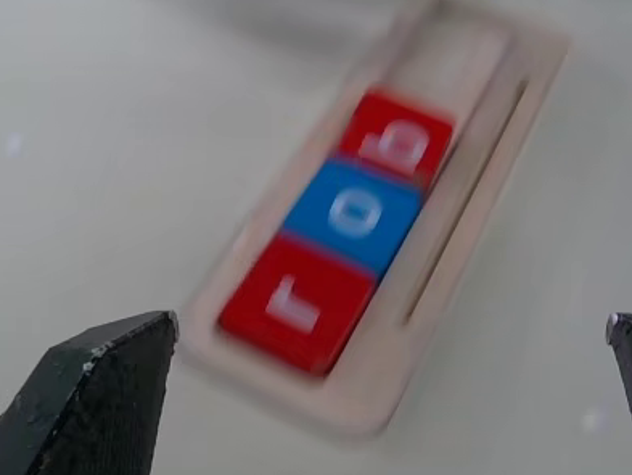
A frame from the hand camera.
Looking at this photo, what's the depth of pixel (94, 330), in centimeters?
About 8.7cm.
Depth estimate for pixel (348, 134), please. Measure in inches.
That's 7.8in.
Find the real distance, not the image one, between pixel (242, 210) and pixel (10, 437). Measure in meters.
0.134m
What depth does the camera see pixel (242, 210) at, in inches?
Approximately 7.7in.
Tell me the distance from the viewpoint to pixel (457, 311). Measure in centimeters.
17.8cm, roughly.
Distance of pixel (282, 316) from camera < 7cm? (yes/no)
No.
